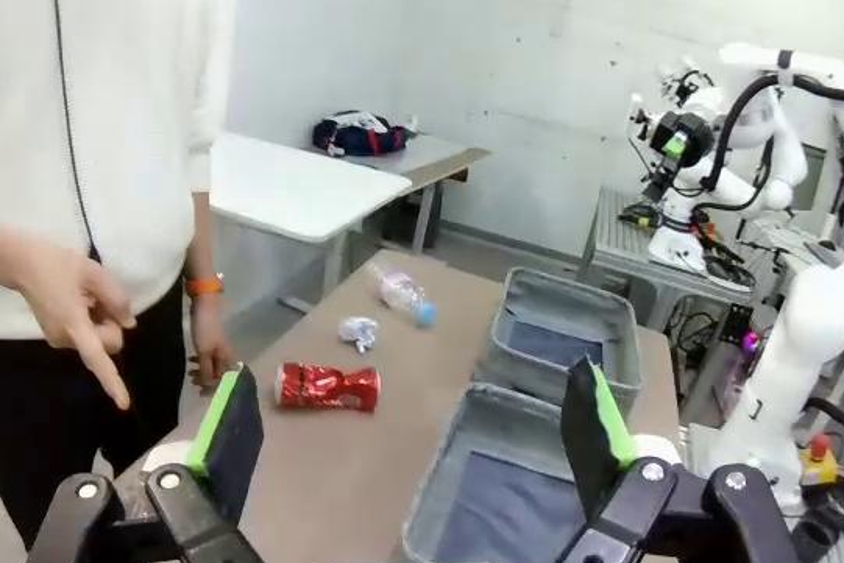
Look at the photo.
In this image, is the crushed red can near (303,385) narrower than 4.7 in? Yes.
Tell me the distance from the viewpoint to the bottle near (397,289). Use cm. Approx. 92.3 cm.
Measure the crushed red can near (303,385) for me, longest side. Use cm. Approx. 12.5 cm.
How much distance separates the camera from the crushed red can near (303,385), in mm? Approx. 650 mm.
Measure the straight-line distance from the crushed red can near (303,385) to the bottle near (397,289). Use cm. Approx. 31.1 cm.
